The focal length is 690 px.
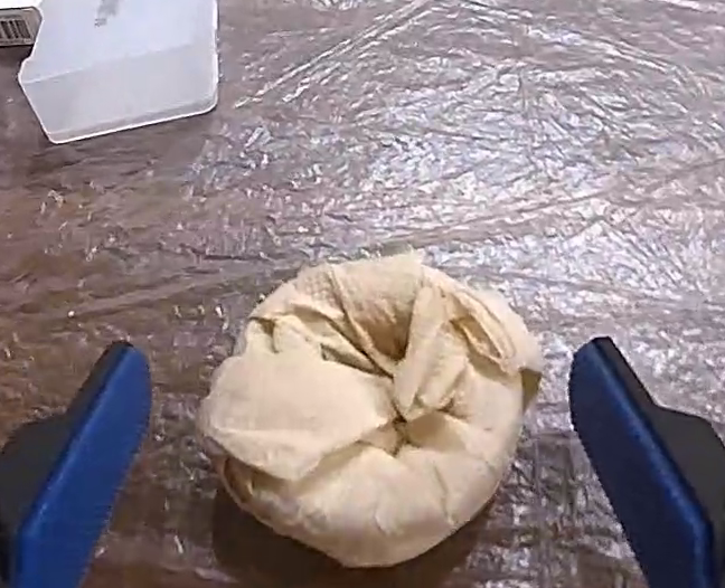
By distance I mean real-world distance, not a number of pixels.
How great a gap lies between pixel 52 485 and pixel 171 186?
0.107 metres

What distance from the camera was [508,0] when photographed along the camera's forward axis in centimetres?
20.1

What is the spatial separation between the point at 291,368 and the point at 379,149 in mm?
77

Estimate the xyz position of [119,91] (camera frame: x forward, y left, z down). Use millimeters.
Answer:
(175, 67, -54)

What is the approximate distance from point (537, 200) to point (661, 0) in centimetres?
9.8

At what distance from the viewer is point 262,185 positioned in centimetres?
17.0

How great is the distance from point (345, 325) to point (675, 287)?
0.075m

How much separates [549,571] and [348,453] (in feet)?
0.148

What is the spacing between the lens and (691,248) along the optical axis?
14.8 centimetres

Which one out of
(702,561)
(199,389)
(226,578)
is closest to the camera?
(702,561)

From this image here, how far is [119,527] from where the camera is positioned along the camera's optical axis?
12.8 centimetres

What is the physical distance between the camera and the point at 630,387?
97 mm

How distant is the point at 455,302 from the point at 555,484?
0.041m

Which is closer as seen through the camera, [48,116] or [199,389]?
[199,389]

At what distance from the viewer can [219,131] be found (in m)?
0.181

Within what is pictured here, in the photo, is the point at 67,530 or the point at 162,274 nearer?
the point at 67,530

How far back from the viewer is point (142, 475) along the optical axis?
0.437 feet

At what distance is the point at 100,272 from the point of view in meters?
0.160

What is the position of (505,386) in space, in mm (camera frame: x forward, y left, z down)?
(115, -24, 16)

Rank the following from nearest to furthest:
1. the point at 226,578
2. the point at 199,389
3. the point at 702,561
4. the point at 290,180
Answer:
the point at 702,561 < the point at 226,578 < the point at 199,389 < the point at 290,180

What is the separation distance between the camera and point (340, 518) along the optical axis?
0.105 m

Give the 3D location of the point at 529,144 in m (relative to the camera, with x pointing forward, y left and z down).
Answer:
(0.168, -0.043, -0.037)

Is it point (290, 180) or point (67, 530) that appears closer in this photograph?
point (67, 530)
